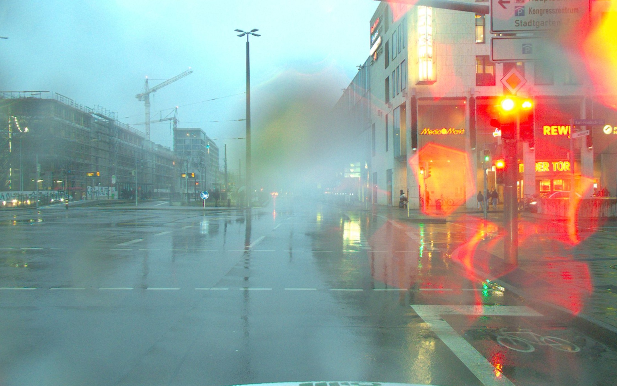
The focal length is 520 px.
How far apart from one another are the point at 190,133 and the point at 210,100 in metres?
7.52

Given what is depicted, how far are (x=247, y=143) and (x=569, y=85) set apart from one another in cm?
2866

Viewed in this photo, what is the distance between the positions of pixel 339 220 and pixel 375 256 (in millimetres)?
7364

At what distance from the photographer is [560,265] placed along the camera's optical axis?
1028 cm

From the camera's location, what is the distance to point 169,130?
126 ft

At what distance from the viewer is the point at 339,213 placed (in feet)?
187

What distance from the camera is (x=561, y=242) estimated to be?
14.2 meters

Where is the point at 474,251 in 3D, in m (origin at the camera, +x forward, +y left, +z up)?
(12.68, -3.94, -1.44)

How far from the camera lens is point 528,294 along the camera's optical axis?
772 cm

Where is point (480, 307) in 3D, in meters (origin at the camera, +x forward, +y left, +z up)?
(6.85, -2.21, -1.48)

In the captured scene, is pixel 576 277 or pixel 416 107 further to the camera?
pixel 416 107

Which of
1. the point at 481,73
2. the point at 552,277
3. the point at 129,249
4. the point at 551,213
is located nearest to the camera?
the point at 552,277

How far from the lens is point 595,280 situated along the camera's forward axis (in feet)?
28.1

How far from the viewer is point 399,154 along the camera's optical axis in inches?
2216

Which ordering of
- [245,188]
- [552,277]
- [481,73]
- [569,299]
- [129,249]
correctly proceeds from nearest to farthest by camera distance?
[569,299], [552,277], [481,73], [129,249], [245,188]

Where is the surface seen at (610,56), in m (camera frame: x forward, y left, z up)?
(10.26, -5.87, 2.51)

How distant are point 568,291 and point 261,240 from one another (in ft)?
30.5

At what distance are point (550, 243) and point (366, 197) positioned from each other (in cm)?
4264

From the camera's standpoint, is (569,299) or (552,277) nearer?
(569,299)

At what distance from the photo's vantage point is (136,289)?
308 inches

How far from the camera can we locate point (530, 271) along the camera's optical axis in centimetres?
1004

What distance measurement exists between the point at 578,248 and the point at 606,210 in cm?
1322

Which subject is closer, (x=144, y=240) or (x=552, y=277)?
(x=552, y=277)
